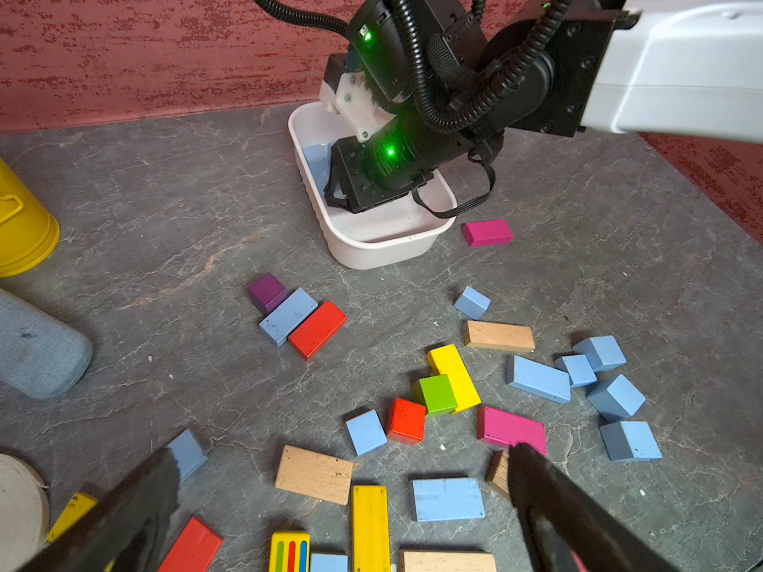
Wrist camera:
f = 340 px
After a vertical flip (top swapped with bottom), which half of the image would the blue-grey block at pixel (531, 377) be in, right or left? right
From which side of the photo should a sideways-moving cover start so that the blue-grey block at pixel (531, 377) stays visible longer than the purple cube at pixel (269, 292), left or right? left
